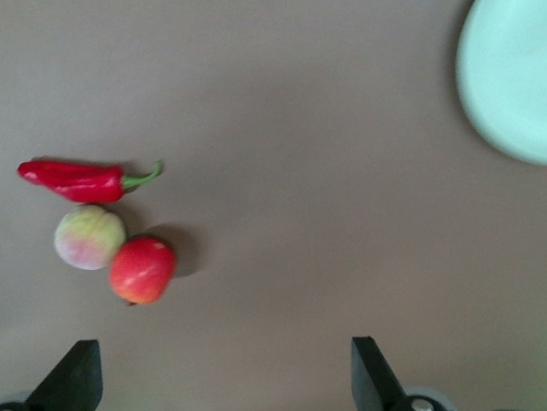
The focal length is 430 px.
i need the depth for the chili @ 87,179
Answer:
0.472 metres
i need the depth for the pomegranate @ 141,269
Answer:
0.485 metres
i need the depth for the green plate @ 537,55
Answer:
0.399 metres
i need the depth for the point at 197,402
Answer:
0.682 metres
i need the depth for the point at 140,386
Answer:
0.680 metres
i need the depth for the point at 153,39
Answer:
0.431 metres
